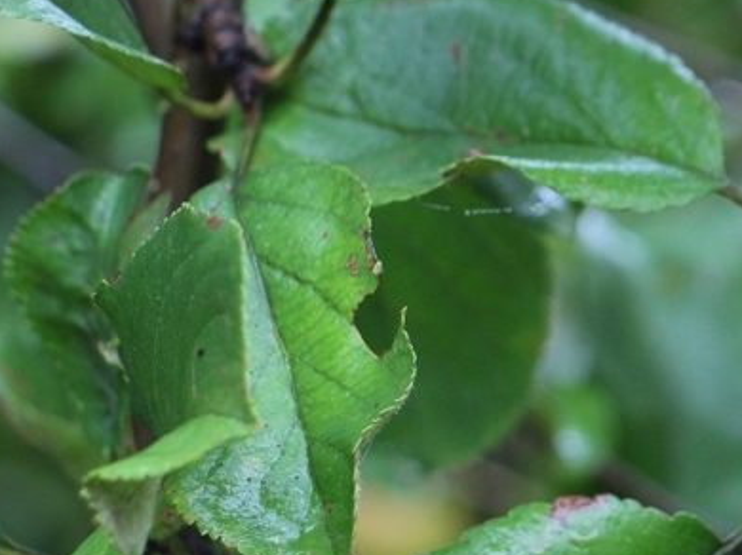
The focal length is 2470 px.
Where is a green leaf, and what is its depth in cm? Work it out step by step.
Location: (501, 99)
Edges: (299, 76), (716, 122)
Size in the image = √((716 − 299)² + (122 − 76)²) = 420 px
Real size ≈ 5.8 cm
Distance from the camera = focal length × real size ÷ size in the image = 2470 × 5.8 ÷ 420 = 34.1 cm
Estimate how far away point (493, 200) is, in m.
0.36
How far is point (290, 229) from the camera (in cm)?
30.2
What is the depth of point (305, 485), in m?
0.28
